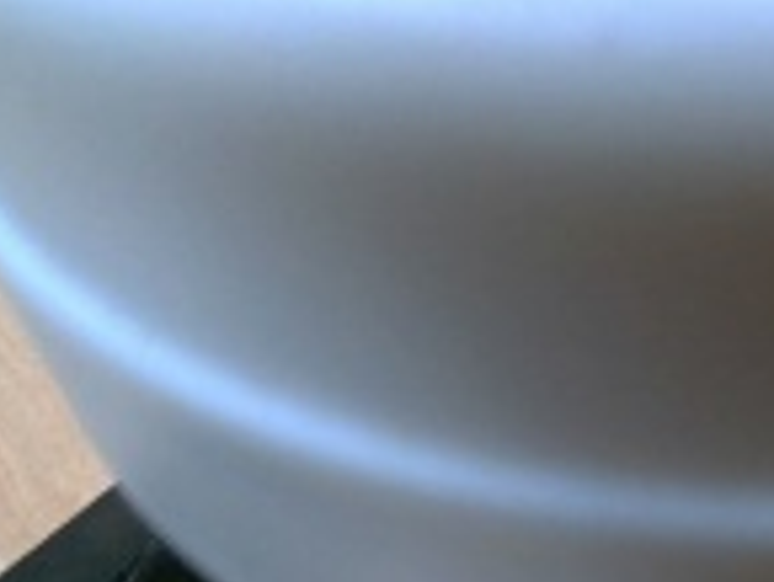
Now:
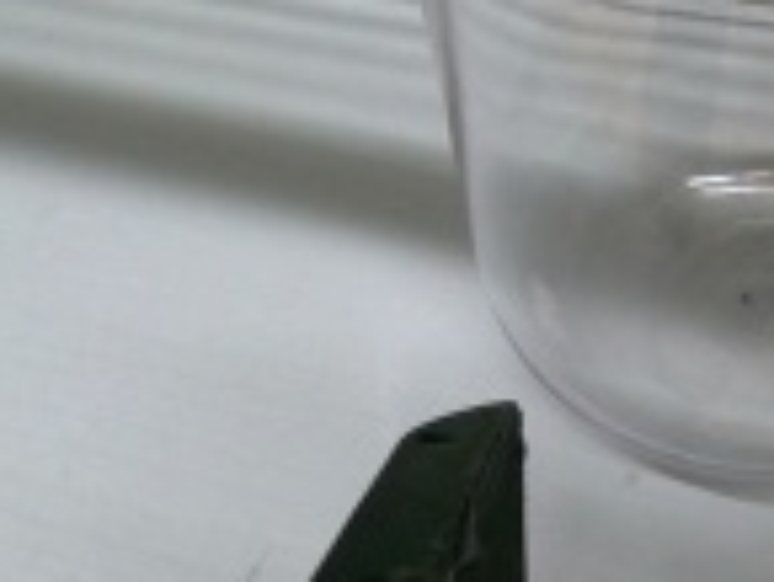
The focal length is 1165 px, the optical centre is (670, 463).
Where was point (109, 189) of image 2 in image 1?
out of view
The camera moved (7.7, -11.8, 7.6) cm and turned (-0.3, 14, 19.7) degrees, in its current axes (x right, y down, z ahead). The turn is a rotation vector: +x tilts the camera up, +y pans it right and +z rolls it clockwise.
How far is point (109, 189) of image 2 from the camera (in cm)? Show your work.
In image 1: out of view, so can't triangulate
Depth ≈ 17.3 cm
